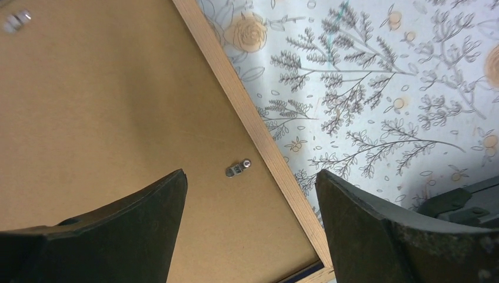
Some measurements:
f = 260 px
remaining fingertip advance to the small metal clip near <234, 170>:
4.1 cm
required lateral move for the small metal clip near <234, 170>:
left
